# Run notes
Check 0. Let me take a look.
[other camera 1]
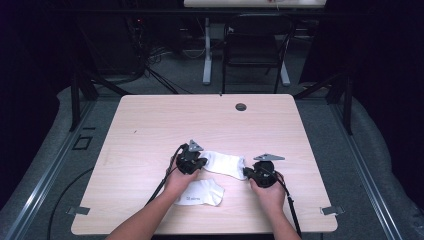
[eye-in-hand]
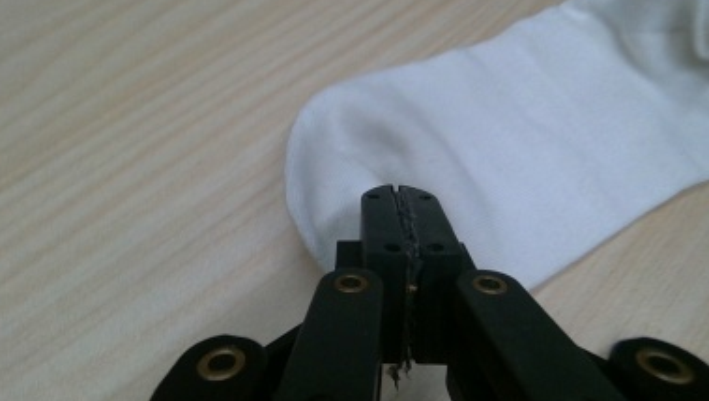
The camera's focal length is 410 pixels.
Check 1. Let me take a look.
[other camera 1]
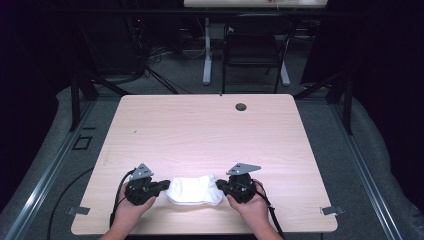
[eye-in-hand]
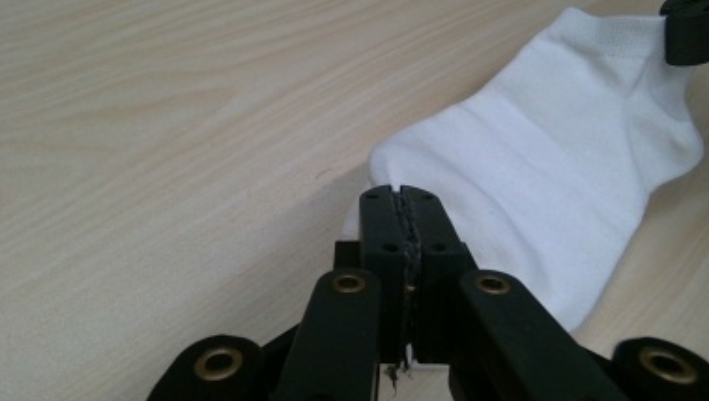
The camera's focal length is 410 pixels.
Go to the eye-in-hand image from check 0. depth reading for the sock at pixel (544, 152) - 136 mm
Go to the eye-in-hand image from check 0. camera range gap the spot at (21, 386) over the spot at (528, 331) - 40 mm
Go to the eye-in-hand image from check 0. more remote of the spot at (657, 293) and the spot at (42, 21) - The spot at (42, 21)
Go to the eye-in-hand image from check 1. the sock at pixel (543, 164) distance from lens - 156 mm
